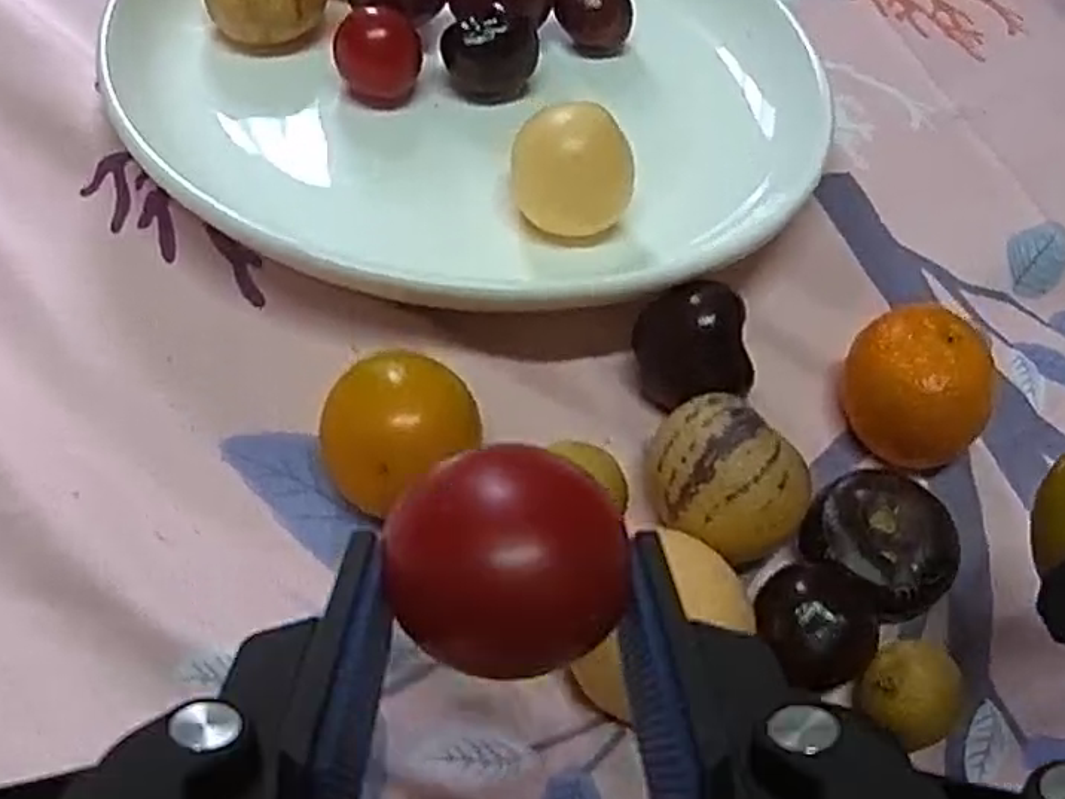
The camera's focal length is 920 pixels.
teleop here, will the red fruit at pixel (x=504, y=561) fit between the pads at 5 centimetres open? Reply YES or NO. YES
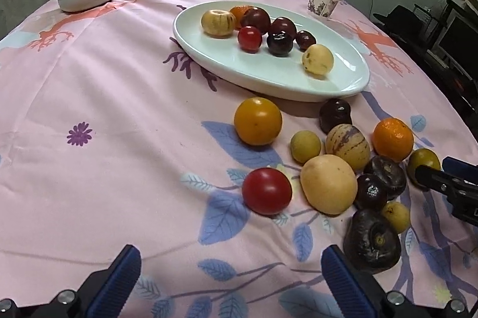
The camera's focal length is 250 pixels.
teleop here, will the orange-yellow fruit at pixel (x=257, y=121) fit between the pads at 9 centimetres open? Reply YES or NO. YES
